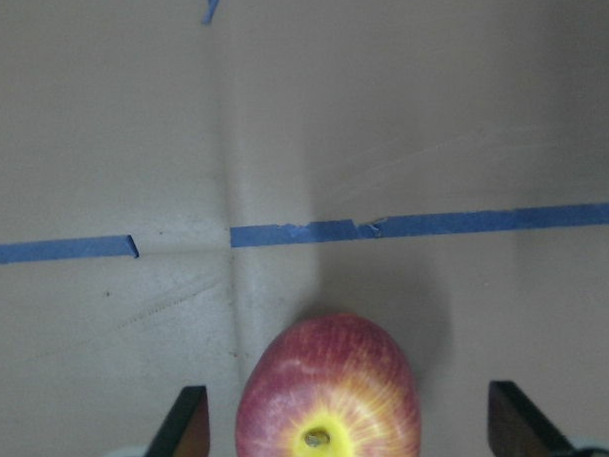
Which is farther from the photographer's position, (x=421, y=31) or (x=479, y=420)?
(x=479, y=420)

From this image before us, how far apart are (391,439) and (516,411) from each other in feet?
0.193

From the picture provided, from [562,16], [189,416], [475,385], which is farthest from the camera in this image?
[475,385]

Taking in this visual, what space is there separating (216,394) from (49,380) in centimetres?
8.9

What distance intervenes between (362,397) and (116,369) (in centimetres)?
13.6

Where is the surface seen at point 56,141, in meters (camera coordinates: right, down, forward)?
(-0.120, -0.042, 0.225)

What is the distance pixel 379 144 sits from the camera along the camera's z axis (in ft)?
0.698

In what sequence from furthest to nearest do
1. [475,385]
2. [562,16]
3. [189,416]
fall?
[475,385] → [562,16] → [189,416]

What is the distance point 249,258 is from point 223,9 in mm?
116

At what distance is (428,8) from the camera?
0.203 metres

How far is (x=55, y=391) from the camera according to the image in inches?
9.59

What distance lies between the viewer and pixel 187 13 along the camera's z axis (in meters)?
0.212

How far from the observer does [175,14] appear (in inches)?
8.35

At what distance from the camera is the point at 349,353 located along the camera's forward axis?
0.180 metres

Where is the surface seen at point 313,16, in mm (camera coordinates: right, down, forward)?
(4, -95, 207)

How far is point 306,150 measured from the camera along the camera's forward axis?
216 mm

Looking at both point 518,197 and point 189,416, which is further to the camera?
point 518,197

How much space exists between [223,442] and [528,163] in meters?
0.204

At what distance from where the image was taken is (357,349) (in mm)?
182

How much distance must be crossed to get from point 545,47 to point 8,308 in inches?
11.35

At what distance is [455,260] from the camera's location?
0.714 feet

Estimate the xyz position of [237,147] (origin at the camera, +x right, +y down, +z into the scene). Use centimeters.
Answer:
(-3.1, -3.8, 21.8)

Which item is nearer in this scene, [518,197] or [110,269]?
[518,197]
